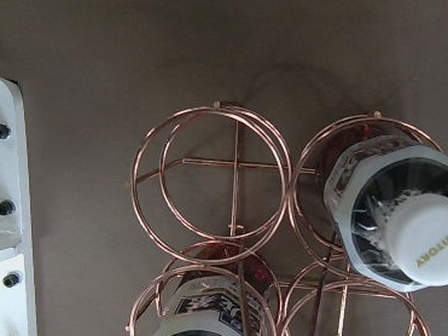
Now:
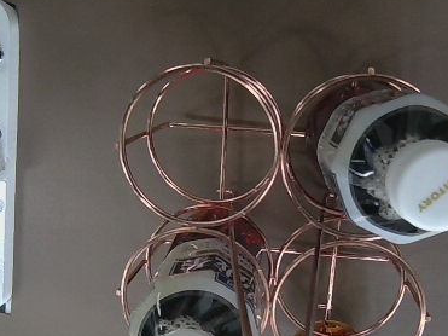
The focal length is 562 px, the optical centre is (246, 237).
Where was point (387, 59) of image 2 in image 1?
[389, 94]
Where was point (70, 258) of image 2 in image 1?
[93, 319]
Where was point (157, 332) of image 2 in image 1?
moved
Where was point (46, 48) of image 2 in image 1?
[51, 120]
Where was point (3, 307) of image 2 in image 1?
out of view
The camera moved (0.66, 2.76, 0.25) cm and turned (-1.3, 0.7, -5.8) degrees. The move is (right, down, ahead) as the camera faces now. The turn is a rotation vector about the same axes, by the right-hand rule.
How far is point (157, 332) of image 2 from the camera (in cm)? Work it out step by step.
Match in image 1: it moved, so can't triangulate
Depth by eye: about 25.5 cm
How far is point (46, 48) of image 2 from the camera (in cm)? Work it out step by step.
Match in image 1: (51, 120)
Lens distortion: small
Without the rotation = (51, 120) rotated by (1.3, -0.7, 5.8) degrees = (56, 86)
Disparity in y = 86 - 48 = 38 px
Pixels from centre = 86 - 237 = -151 px
Depth = (focal length * move down - pixels from centre * move ahead) / disparity = (562 * 2.76 - (-151) * 0.25) / 38 = (1551.12 - (-37.75)) / 38 = 1588.87 / 38 = 41.8 cm
